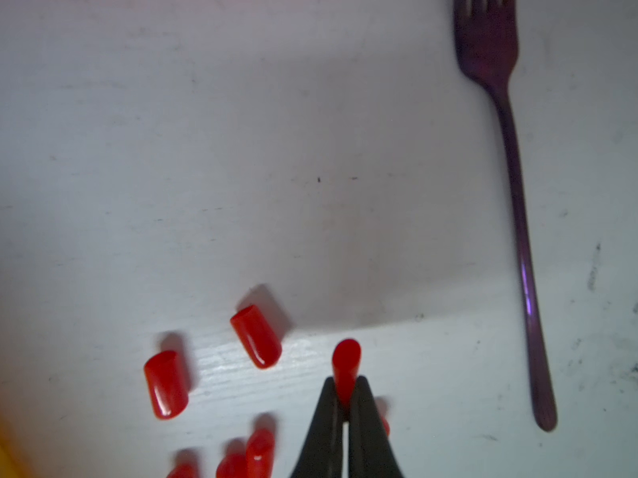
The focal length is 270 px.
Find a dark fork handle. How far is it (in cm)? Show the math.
Location: (542, 394)
Opposite edges: (499, 94), (548, 431)
Size in the image = √((548 - 499)² + (431 - 94)²) = 341 px
Real size ≈ 15.2 cm
Depth = focal length × real size / size in the image = 270 × 15.2 / 341 = 12.0 cm
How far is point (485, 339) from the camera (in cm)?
12.3
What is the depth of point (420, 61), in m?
0.097
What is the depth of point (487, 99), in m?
0.103
